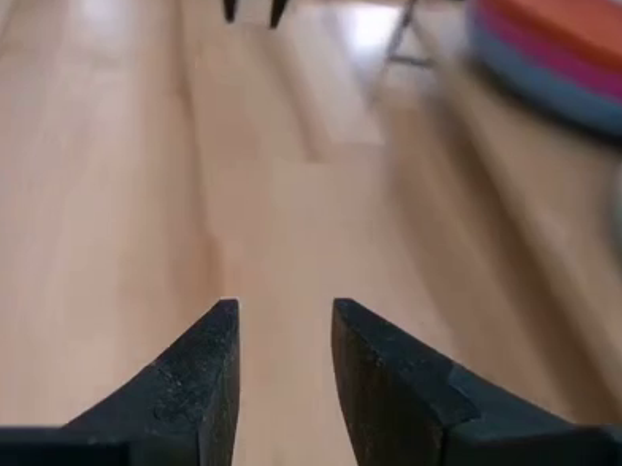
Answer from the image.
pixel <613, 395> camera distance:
21.9 centimeters
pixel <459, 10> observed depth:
60.9 centimeters
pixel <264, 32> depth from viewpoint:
45.9 centimeters
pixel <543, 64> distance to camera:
32.1 centimeters
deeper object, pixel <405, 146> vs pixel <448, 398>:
pixel <405, 146>
